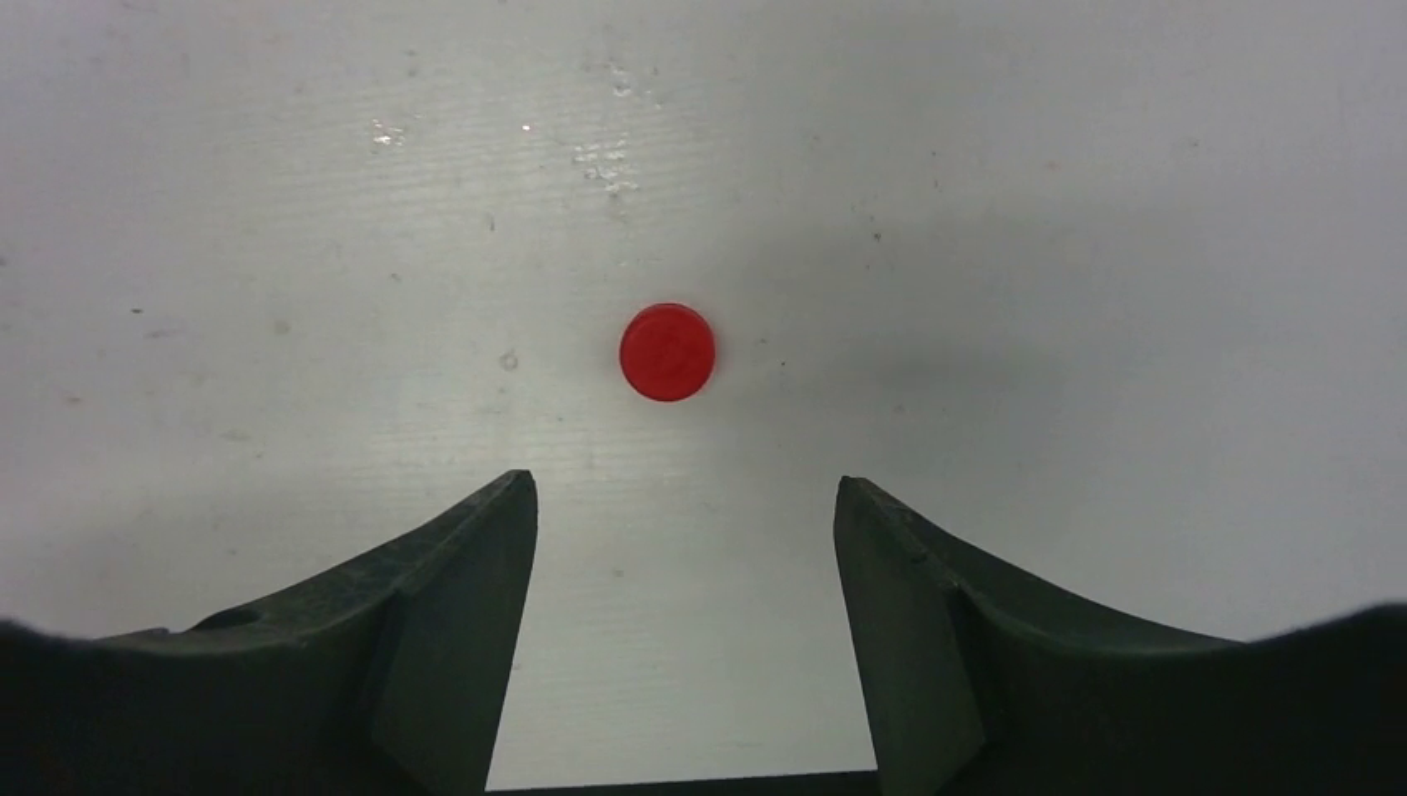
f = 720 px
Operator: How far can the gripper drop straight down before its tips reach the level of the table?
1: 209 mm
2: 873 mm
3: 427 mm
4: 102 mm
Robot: 4
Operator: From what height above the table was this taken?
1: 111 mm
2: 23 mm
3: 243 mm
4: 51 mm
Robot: 3
